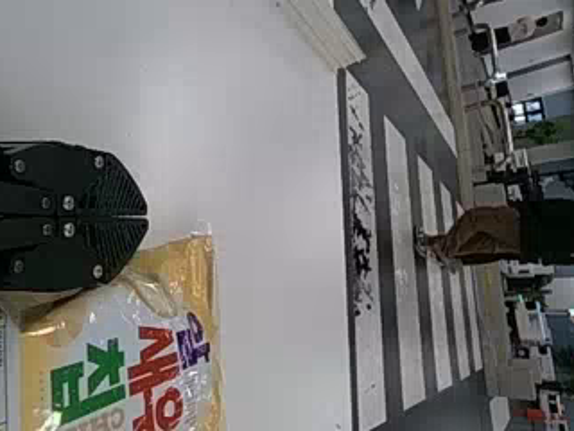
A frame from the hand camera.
(1) i need the depth for pixel <232, 320>
[inches] Roughly is fine. Number only.
Solution: 12
(2) i need the depth for pixel <131, 131>
[inches] Roughly is fine. Number only.
Solution: 10
(3) i need the depth for pixel <476, 340>
[inches] Roughly is fine. Number only.
Solution: 209
